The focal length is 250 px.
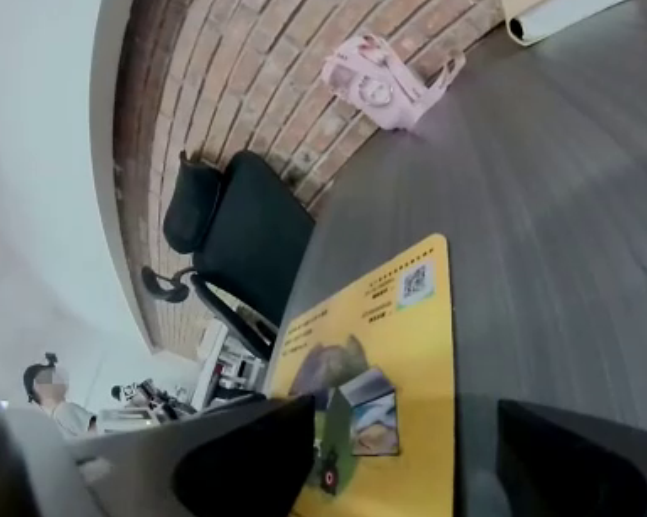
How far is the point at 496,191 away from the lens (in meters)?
0.141

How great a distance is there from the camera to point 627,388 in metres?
0.037

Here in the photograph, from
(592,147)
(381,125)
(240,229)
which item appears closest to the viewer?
(592,147)

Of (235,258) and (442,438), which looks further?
(235,258)

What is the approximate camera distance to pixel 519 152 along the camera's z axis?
136 millimetres

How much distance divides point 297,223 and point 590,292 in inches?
25.98

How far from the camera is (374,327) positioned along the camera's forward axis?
0.620ft

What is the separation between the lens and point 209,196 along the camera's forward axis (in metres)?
0.740

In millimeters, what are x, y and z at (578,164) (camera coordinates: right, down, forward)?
(134, -58, 90)

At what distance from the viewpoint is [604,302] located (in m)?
0.057

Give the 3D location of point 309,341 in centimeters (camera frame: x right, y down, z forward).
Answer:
(-1.9, 9.5, 29.1)

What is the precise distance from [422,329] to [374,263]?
0.352ft

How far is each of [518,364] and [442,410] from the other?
0.147 ft

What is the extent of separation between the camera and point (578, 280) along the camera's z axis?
0.070 m

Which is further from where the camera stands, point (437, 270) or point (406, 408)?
point (437, 270)

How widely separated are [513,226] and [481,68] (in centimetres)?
31.6

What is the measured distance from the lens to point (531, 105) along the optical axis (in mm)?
146

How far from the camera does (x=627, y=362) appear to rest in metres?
0.041

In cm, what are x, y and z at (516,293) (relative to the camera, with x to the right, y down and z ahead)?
(9.0, 1.6, 9.6)

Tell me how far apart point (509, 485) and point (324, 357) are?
0.202m

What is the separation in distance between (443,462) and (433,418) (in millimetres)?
22

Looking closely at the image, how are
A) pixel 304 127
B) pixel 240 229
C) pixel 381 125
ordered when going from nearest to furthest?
1. pixel 381 125
2. pixel 304 127
3. pixel 240 229

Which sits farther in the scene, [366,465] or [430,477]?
[366,465]
